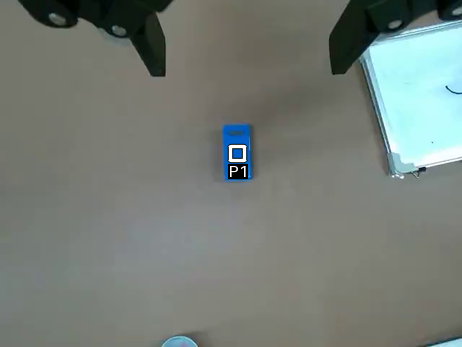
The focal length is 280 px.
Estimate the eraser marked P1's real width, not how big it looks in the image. A grasp on the eraser marked P1 requires a jaw opening of about 5.5cm.
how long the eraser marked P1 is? The maximum extent of the eraser marked P1 is roughly 11.2cm.
